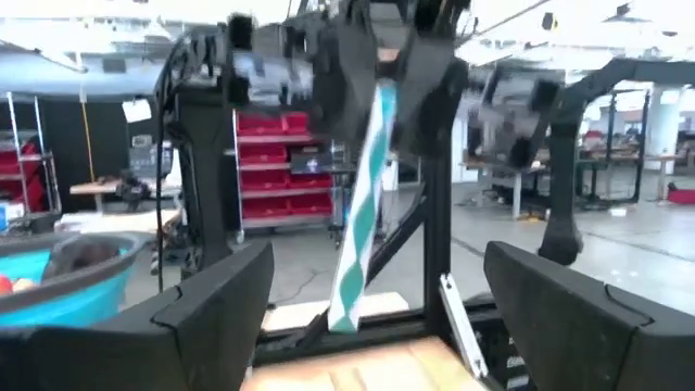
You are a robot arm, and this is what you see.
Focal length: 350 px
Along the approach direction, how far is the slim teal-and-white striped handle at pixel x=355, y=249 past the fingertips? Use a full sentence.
The forward distance from the fingertips along the approach axis to the slim teal-and-white striped handle at pixel x=355, y=249 is 0.028 m.
